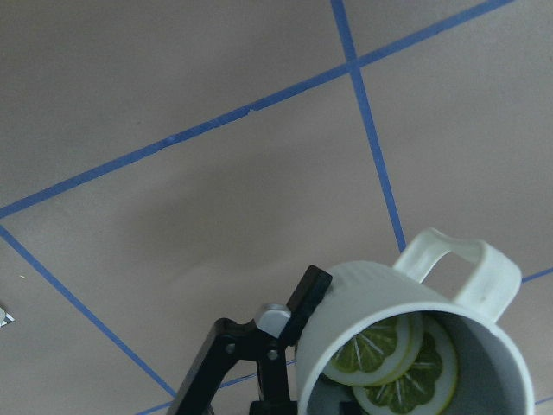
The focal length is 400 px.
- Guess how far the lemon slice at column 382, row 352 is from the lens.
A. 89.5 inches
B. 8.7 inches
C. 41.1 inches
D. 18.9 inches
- B. 8.7 inches
